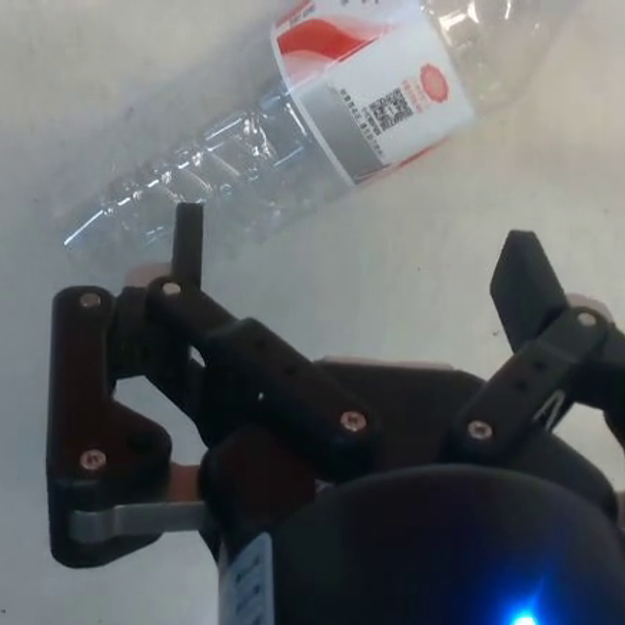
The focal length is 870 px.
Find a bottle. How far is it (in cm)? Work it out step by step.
Pixel: (362, 82)
Edge pixels: (273, 28), (353, 186)
Apparent span = sqrt((353 - 273)**2 + (186 - 28)**2) = 177 px
Actual span ~ 6.1 cm
Distance = focal length * actual span / apparent span = 870 * 6.1 / 177 = 30.0 cm
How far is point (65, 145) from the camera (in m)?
0.367
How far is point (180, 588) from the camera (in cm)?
58.9
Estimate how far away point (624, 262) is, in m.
0.411
